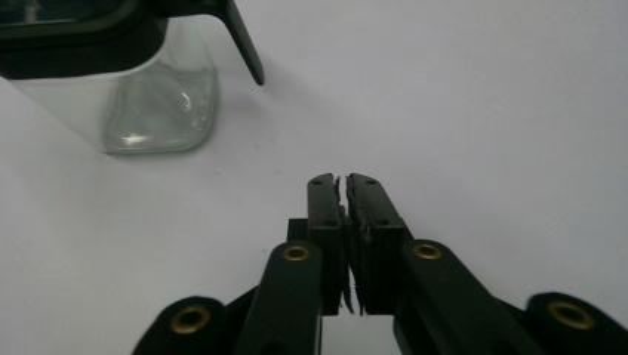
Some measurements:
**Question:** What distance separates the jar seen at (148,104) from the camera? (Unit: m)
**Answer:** around 0.204 m

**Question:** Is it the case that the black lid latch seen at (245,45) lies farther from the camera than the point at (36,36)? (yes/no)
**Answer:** yes

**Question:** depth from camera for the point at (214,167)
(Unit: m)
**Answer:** around 0.182 m

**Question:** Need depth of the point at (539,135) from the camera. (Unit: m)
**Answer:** around 0.186 m

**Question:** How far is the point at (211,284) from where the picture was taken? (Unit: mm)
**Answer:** around 154 mm

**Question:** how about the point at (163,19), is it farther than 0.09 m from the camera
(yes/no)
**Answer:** yes

